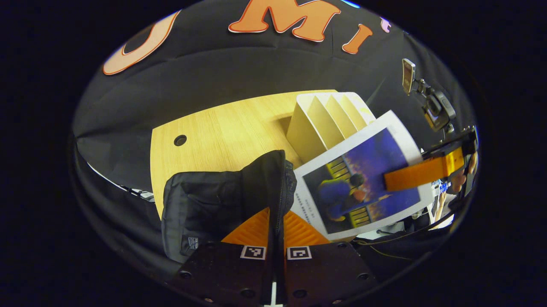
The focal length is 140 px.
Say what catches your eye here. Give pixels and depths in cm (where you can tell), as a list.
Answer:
- book (363, 179)
- schoolbag (214, 204): 31.4 cm

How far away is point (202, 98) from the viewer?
1.530 feet

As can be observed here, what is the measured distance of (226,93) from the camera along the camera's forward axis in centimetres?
50.8

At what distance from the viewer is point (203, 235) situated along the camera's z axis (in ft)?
0.827

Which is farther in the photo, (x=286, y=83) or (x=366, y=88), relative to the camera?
(x=366, y=88)

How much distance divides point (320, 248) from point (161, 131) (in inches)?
27.74

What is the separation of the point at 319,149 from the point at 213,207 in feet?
1.099

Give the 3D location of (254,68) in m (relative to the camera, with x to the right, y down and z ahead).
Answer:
(-0.069, -0.380, 0.409)

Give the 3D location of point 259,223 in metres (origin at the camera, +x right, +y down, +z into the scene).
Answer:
(-0.012, 0.066, 0.106)

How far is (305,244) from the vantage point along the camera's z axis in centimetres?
7.4

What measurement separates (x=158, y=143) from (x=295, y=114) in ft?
1.853

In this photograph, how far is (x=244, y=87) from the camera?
0.515 m

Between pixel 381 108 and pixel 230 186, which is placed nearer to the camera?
pixel 230 186

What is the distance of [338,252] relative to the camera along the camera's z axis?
0.055m

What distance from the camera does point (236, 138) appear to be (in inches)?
19.32

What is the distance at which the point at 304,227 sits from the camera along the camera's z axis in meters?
0.099

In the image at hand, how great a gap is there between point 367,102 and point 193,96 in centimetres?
143.3

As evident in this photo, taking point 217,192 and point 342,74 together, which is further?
point 342,74
